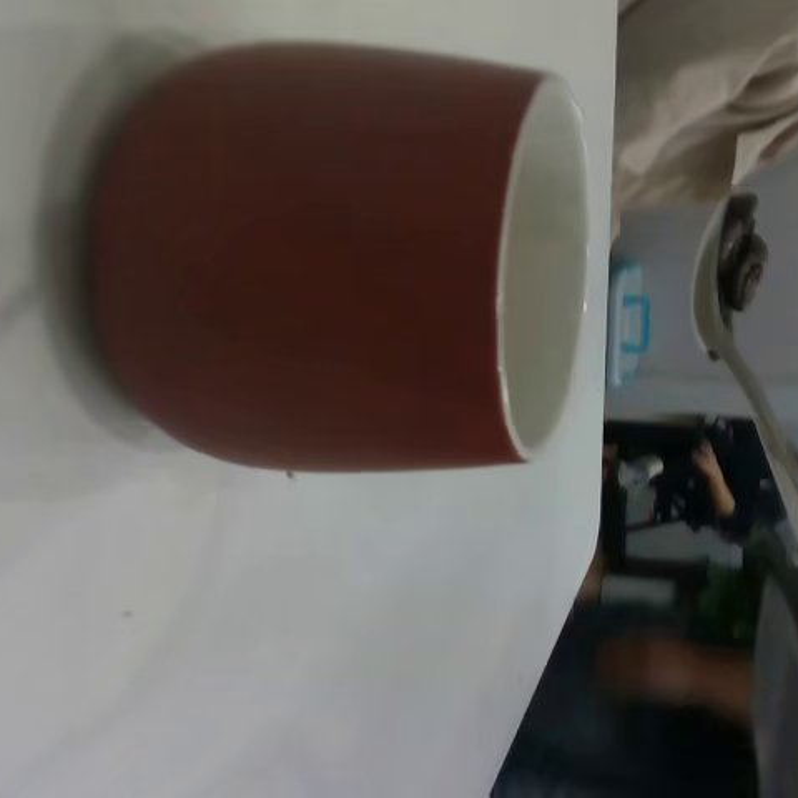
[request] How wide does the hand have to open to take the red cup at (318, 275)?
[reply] Looks like 11.1 centimeters.
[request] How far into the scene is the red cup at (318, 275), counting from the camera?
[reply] About 18.0 centimeters.
